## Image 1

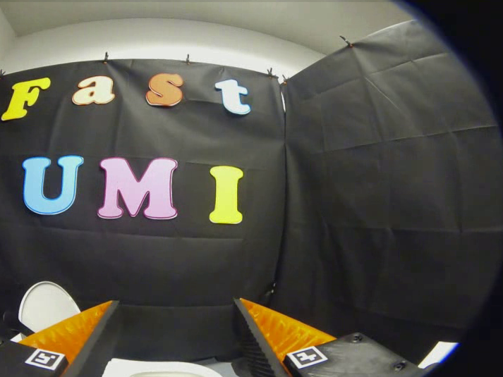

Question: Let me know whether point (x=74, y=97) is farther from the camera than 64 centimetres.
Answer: yep

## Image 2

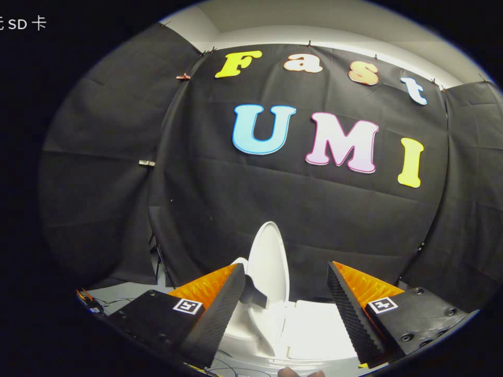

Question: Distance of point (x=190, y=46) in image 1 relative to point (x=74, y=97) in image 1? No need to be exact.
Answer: about 88 centimetres

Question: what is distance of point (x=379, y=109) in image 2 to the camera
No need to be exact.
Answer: about 66 centimetres

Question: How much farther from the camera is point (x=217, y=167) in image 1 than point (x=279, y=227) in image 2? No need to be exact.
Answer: 23 centimetres

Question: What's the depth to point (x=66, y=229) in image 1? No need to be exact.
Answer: about 76 centimetres

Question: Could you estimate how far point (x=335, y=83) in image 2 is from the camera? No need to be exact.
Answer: about 73 centimetres

